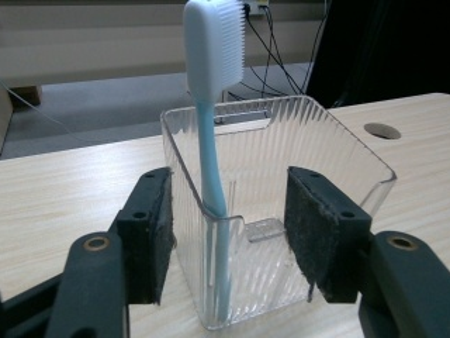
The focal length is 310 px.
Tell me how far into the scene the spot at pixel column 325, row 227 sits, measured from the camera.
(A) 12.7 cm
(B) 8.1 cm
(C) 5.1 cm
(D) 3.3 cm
(B)
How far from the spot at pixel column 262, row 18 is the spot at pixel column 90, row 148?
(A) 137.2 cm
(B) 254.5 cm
(A)
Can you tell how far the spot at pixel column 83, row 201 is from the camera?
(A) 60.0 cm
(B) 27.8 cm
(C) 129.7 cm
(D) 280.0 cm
(B)
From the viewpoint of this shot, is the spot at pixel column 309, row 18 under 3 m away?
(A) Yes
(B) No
(A)
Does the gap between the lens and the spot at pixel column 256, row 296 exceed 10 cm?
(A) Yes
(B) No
(A)
